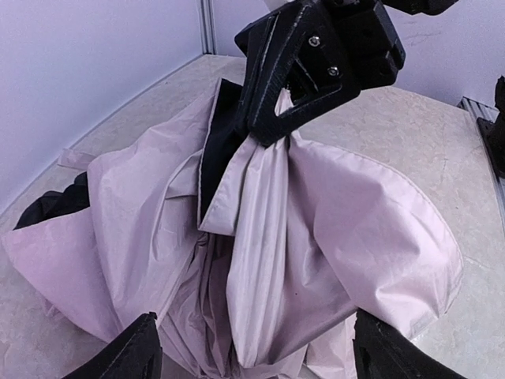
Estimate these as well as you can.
Teleop check: in the wrist view, should I jog up or down to line up with the pink fabric near (327, 232), and how far (millimeters)? Write numbers in words.
Answer: up: twenty-four millimetres
Is the pink fabric near (327, 232) right of the gripper or left of it?
Answer: right
How far into the scene is the pink fabric near (327, 232), counting from the camera (millimeters)? Write numbers in words.
Answer: one hundred nine millimetres
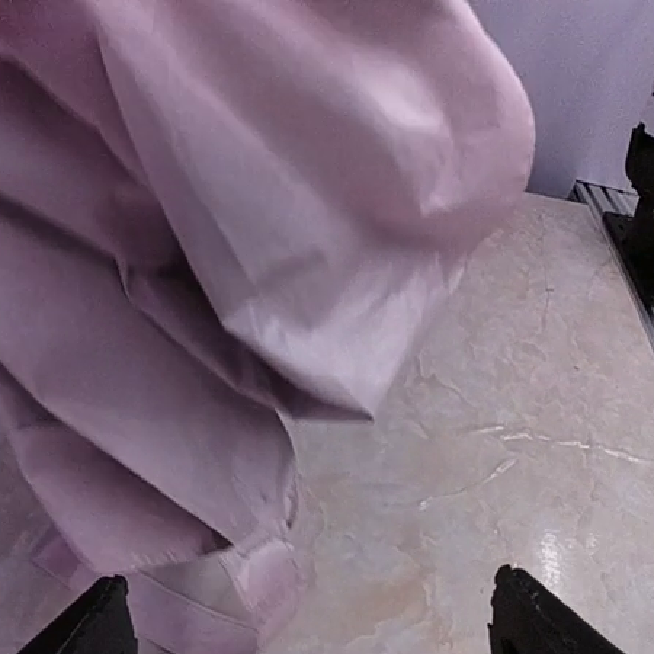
Teleop check: in the wrist view, should I jog up or down to line up with the pink fabric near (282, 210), and how far (millimeters)? Write numbers in words.
Answer: up: sixty-six millimetres
How far into the scene is the pink fabric, counting from the camera (millimeters)? Write numbers in words.
Answer: one hundred nine millimetres
